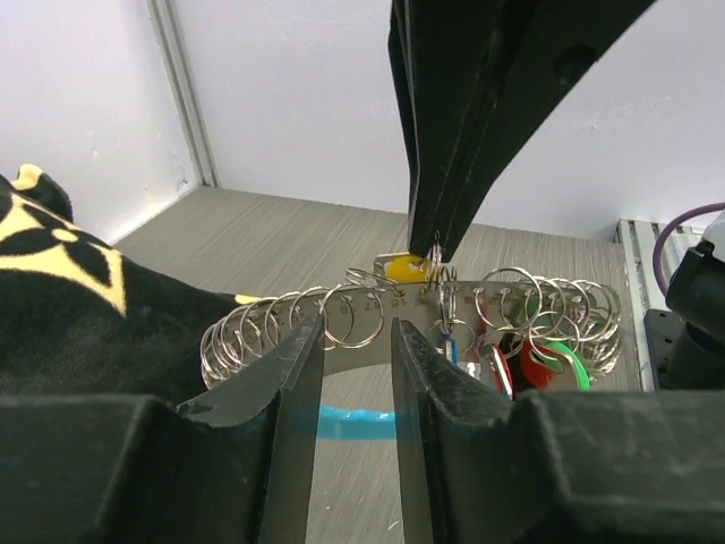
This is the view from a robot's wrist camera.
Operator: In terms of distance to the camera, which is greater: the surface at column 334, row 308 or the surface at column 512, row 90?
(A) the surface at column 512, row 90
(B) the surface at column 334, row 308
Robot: B
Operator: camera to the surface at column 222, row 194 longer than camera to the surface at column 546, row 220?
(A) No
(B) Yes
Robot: B
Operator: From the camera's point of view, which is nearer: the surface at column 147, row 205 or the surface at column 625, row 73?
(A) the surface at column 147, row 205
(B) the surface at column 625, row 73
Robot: B
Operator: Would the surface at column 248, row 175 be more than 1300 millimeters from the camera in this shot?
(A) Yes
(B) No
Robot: B
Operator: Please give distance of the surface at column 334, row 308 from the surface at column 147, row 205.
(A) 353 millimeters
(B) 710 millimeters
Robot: B
